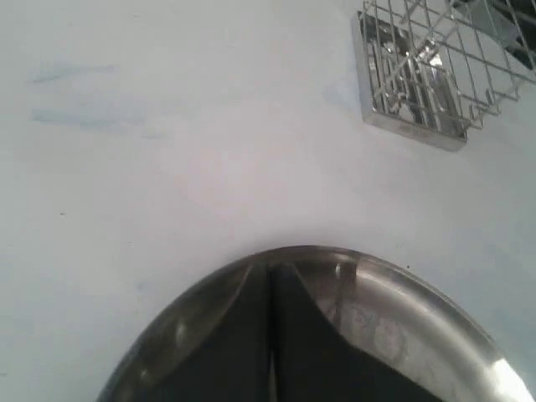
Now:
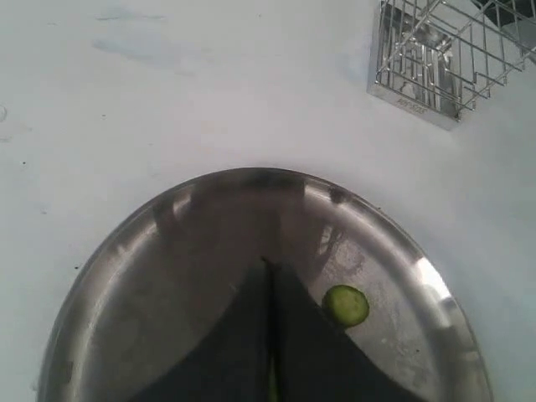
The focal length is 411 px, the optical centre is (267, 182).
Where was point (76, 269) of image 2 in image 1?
out of view
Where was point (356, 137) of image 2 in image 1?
[363, 180]
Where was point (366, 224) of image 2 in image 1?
[401, 294]
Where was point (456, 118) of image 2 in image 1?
[462, 138]
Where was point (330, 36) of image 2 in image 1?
[310, 60]
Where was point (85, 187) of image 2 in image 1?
[47, 328]
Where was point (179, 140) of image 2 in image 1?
[162, 228]
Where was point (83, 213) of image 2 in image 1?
[49, 369]
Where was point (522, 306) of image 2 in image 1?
out of view
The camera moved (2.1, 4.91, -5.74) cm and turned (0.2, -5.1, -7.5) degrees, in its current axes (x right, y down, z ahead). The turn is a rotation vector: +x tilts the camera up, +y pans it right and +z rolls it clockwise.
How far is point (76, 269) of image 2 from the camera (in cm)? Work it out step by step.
In image 1: out of view, so can't triangulate
Depth ~ 22.1 cm
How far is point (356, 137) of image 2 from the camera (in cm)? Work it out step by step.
In image 1: (363, 180)
Lens distortion: small
With the camera's turn undone = (363, 180) rotated by (-0.2, 5.1, 7.5) degrees = (402, 197)
Disparity in y = 197 - 137 = 60 px
Pixels from centre = 197 - 182 = 15 px
Depth = (focal length * move down - pixels from centre * move ahead) / disparity = (411 * 4.91 - 15 * (-5.74)) / 60 = (2018.01 - (-86.1)) / 60 = 2104.11 / 60 = 35.1 cm
